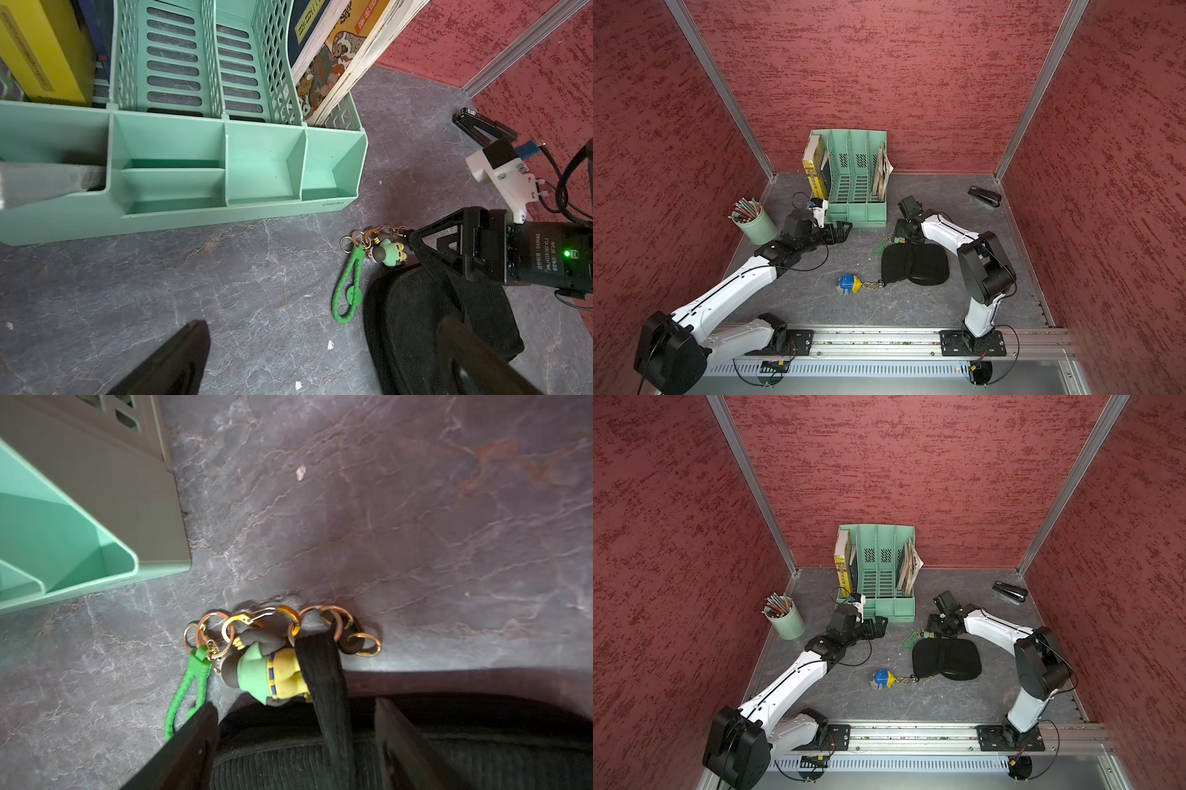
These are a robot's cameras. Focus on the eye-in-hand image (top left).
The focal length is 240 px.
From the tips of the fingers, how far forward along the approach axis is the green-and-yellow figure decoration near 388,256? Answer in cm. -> I'd say 19.1cm.
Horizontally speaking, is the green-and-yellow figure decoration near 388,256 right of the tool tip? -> yes
